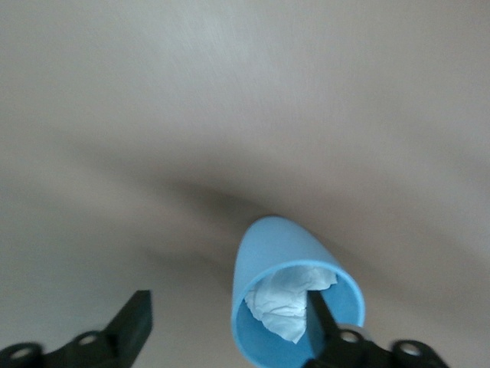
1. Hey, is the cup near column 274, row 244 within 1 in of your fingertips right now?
no
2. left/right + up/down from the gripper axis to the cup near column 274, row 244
1.1 in right, 0.8 in up
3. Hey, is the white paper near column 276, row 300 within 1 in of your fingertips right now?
no
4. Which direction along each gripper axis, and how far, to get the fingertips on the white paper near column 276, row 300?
1.2 in right, 0.9 in down, 1.9 in forward
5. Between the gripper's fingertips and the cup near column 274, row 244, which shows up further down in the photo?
the gripper's fingertips
